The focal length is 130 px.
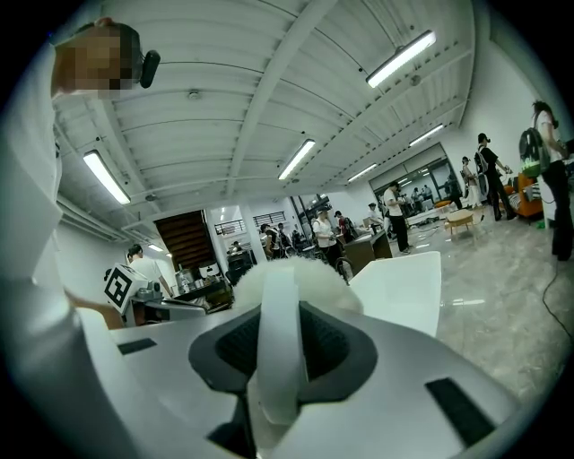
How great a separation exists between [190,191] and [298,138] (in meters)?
2.437

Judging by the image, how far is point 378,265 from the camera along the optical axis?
1280mm

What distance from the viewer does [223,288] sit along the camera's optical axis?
227.1 centimetres

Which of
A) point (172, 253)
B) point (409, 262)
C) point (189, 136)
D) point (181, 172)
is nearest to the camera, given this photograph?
point (409, 262)

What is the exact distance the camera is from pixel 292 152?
262.5 cm

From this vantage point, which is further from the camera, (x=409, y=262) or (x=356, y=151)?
(x=356, y=151)

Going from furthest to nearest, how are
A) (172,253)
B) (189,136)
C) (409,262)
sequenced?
(172,253)
(189,136)
(409,262)

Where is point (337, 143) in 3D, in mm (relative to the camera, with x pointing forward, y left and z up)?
(2626, -1116, 2021)

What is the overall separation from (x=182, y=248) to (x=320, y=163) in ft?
14.944

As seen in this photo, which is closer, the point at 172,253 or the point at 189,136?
the point at 189,136

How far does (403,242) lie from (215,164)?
409.2 cm

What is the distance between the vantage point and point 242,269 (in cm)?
235.9

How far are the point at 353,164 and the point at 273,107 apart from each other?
3.586 m

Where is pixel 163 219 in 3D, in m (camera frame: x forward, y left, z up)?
(2.627, 3.022, 0.360)

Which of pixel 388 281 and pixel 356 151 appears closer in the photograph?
pixel 388 281

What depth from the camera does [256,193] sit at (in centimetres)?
363.2

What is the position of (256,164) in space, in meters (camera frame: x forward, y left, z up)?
(2.606, 0.640, 1.441)

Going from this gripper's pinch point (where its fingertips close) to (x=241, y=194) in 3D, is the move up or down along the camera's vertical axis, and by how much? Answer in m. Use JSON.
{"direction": "up", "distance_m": 1.097}

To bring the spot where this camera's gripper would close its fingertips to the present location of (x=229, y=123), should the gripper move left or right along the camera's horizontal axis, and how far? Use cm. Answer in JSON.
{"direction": "left", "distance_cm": 79.5}

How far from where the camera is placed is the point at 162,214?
228.5cm

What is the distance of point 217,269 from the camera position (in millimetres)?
3355

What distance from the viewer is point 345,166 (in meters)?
4.007

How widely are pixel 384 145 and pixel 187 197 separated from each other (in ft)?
17.956

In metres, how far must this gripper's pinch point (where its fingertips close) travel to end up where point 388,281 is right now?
1.530

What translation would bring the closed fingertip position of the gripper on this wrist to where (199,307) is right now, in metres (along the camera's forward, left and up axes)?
(0.094, 0.150, -0.078)

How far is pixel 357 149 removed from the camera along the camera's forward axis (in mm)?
3160

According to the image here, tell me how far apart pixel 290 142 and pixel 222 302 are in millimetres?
3451
